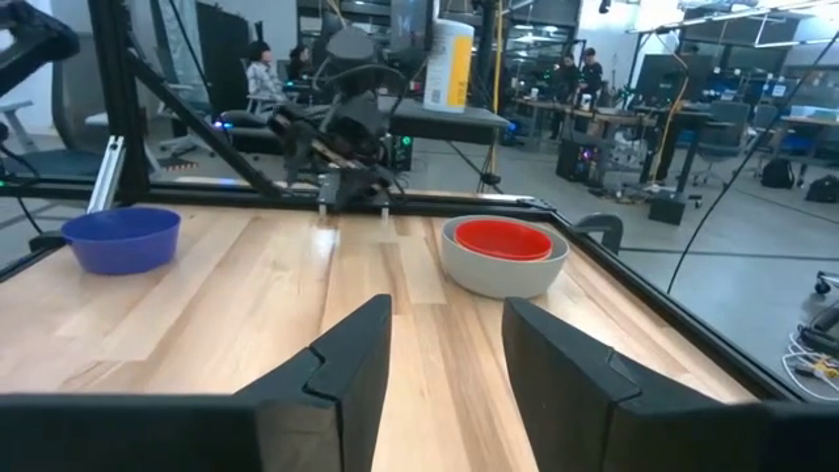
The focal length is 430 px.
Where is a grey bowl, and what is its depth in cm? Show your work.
Position in the image: (506, 272)
Endpoints: (439, 245), (560, 270)
Size in the image = √((560 − 439)² + (270 − 245)²) = 124 px
Physical size ≈ 14.6 cm
Distance = focal length × physical size / size in the image = 430 × 14.6 / 124 = 50.6 cm
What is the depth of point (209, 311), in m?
0.422
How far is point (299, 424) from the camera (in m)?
0.043
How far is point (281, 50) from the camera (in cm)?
437.8
